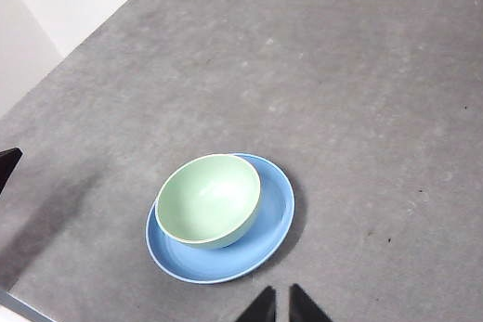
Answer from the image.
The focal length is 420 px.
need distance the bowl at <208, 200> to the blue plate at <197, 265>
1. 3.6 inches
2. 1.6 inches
1. 3.6 inches
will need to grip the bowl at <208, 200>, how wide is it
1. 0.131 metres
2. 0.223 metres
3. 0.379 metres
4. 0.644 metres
1. 0.131 metres
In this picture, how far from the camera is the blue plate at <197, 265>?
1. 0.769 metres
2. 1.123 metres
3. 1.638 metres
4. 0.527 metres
4. 0.527 metres
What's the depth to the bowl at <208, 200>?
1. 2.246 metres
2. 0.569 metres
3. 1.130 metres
2. 0.569 metres
